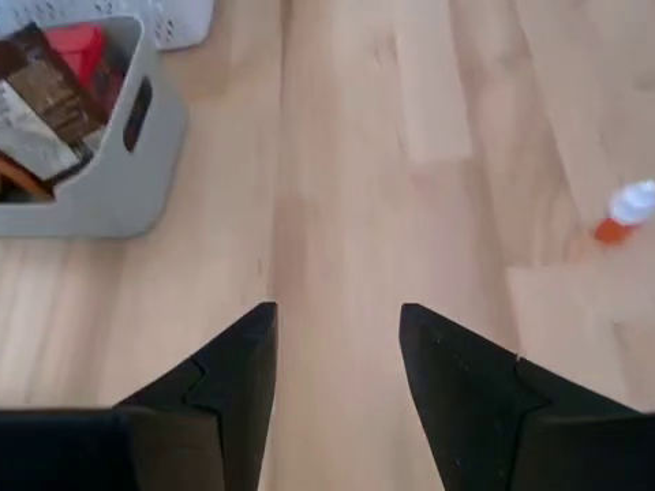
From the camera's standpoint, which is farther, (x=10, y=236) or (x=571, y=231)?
(x=10, y=236)

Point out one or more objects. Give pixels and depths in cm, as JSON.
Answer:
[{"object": "orange dropper bottle", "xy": [624, 220], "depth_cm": 24.0}]

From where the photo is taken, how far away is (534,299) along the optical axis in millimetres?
253

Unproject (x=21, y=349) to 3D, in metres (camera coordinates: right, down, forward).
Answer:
(-0.212, 0.072, 0.290)

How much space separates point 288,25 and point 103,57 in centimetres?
16.2

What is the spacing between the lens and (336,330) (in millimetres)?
263

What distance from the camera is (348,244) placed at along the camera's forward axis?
28.5cm

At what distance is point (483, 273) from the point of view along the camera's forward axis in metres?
0.264

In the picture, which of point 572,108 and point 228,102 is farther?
point 228,102

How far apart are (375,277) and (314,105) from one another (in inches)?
5.78

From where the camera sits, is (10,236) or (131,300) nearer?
(131,300)

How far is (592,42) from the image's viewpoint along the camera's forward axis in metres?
0.320

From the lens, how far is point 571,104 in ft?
0.992

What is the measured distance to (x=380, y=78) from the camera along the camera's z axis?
0.338 meters

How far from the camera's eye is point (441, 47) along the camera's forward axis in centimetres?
34.1

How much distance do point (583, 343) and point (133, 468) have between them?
256mm

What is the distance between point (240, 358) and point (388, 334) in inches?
7.57

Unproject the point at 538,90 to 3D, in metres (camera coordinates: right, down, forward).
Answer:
(0.144, -0.106, 0.311)
